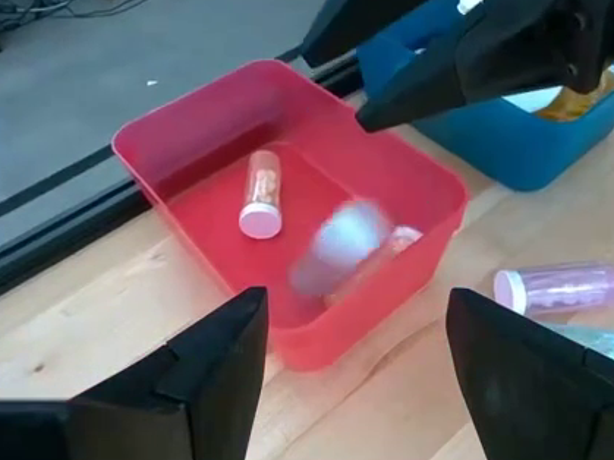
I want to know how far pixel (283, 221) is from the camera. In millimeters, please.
324 mm, roughly.
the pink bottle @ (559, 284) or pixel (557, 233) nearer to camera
The pink bottle @ (559, 284) is nearer.
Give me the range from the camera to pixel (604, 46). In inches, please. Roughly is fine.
Somewhere near 6 in.
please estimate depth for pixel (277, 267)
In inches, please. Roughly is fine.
Depth: 12 in.
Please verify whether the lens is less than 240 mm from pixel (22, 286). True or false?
False.
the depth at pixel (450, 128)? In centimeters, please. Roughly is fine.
Depth: 34 cm.
